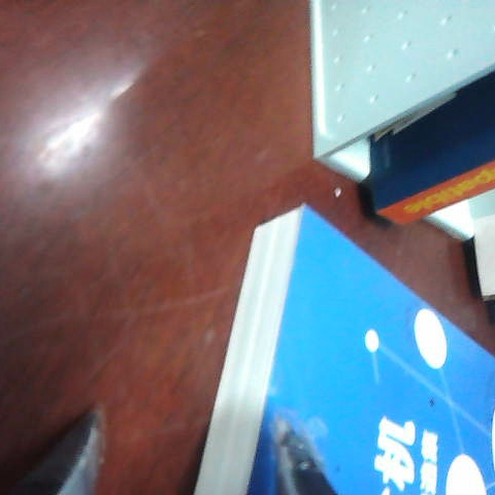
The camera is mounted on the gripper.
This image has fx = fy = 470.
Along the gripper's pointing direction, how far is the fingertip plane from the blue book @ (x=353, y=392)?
2.6 cm forward.
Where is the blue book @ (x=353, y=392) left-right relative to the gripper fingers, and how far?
Looks like 4.2 cm to the right.
